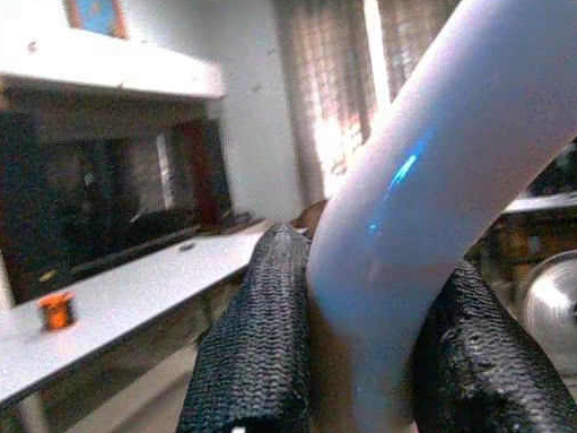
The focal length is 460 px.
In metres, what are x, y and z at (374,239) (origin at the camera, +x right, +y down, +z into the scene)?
(0.012, 0.003, 0.065)

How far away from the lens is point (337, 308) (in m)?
0.071

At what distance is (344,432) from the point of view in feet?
0.254

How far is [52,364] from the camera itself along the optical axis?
939mm

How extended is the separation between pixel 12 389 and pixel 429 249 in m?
1.011

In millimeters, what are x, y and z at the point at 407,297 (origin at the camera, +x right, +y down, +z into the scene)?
(17, 12, 66)

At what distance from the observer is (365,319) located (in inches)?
2.69

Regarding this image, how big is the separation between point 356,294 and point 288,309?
0.010 m

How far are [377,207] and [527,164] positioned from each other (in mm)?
23

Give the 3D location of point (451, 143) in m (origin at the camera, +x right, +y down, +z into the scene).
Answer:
(0.023, -0.010, 0.062)

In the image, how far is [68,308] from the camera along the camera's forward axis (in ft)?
3.745

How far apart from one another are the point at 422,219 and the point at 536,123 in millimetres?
20

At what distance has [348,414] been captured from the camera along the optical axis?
0.076 m

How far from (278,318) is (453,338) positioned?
0.025 meters

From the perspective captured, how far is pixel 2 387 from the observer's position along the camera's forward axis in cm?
88.3

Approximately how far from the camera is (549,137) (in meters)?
0.064

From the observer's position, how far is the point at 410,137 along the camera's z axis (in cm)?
6.5
